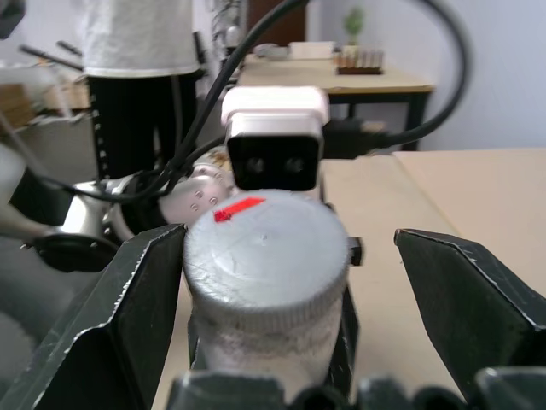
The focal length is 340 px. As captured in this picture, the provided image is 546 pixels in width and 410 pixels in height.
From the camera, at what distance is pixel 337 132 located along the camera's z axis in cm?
15.4

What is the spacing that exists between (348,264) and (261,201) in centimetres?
3.3

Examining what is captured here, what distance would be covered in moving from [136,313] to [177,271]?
27mm

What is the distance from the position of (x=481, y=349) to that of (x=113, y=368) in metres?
0.071

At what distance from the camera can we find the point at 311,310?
3.12 inches

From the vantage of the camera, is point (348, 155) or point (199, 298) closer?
point (199, 298)

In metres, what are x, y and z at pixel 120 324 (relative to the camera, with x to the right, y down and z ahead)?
(-0.026, 0.021, 0.059)

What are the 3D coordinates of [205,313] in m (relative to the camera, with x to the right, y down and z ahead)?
(-0.015, 0.027, 0.083)

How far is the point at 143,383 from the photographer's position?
66 millimetres

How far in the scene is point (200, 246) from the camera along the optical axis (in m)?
0.092

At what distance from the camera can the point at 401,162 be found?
27.15 inches

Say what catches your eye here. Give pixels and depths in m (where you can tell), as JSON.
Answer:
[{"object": "lid", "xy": [264, 257], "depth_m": 0.087}, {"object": "person", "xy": [136, 78]}]

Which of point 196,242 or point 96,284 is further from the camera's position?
point 196,242

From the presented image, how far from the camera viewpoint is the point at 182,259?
93 mm

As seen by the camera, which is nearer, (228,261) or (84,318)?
(84,318)

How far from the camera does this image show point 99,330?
0.185 feet

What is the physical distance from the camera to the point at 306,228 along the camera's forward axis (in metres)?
0.094

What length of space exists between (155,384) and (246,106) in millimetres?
111
